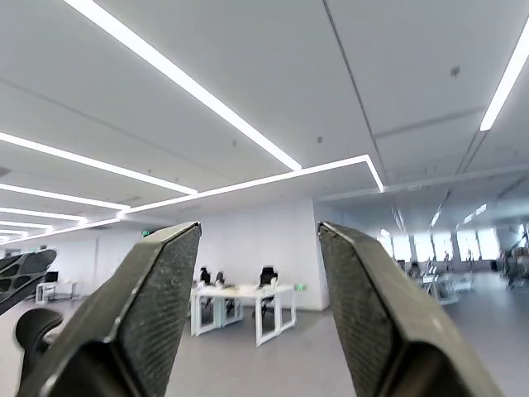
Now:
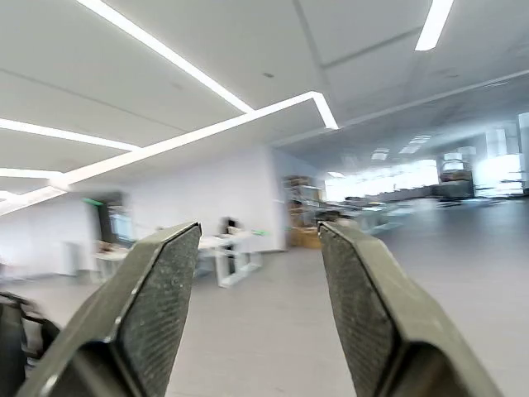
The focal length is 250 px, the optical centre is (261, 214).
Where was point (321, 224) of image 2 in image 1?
on the gripper
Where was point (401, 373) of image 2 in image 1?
on the gripper
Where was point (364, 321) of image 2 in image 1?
on the gripper
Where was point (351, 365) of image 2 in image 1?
on the gripper
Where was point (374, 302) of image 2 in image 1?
on the gripper
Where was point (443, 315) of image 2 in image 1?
on the gripper
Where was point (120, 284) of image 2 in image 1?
on the gripper
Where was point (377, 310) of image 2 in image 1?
on the gripper
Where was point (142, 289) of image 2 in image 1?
on the gripper
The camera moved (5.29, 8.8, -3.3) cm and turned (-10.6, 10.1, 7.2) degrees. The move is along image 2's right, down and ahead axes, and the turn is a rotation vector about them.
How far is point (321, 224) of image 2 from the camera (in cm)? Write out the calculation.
In image 1: it moves with the camera, so can't triangulate
Depth by eye ≈ 9.5 cm
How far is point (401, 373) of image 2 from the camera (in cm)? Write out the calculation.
In image 1: it moves with the camera, so can't triangulate
Depth by eye ≈ 5.2 cm
